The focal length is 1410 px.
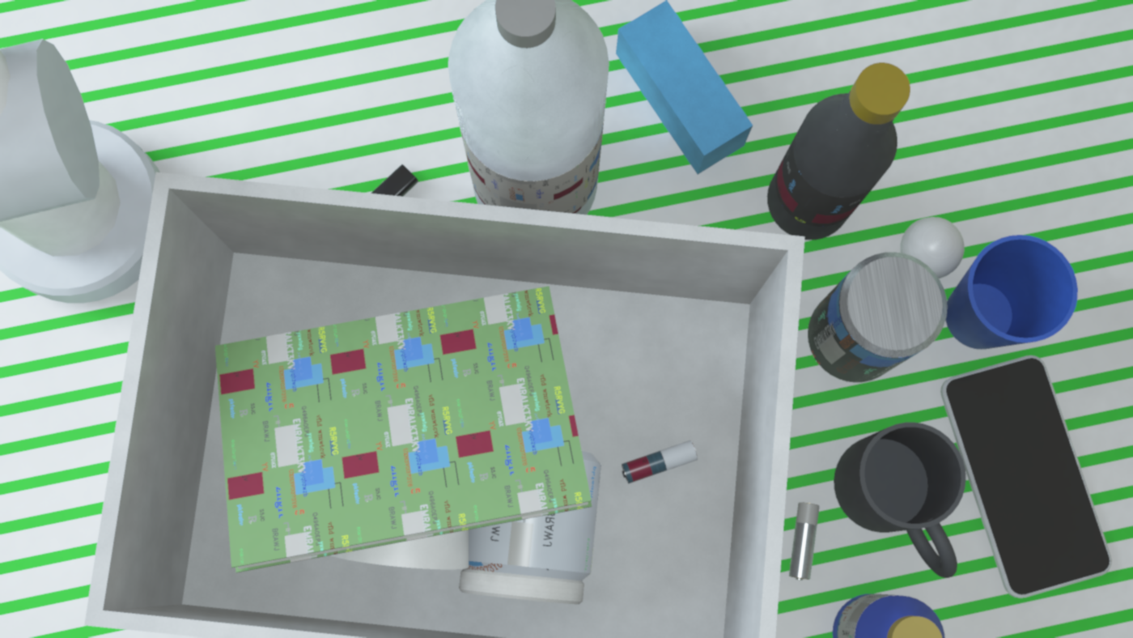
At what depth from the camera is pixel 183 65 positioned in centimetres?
101.4

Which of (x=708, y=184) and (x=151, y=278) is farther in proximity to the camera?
(x=708, y=184)

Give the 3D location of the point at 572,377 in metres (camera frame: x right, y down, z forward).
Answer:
(0.004, 0.040, 0.973)

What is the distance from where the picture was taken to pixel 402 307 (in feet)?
3.218

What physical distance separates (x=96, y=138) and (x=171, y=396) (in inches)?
8.35

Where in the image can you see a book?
[396,429]

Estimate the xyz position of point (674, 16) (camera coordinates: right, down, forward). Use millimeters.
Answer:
(75, -209, 974)

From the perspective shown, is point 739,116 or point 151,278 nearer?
point 151,278

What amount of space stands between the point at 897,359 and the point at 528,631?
30.3 centimetres

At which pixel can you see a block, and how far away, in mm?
[682,87], 965 mm

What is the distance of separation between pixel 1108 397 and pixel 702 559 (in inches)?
11.94

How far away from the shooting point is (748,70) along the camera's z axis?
3.334ft

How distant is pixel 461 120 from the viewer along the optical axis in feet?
2.627

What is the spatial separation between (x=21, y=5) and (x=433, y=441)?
1.578ft

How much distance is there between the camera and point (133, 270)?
0.963 meters

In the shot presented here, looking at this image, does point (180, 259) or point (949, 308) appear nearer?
point (180, 259)

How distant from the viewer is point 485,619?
94.3 cm

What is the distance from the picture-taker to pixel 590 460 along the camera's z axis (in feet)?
2.939

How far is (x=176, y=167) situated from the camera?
1.001 m
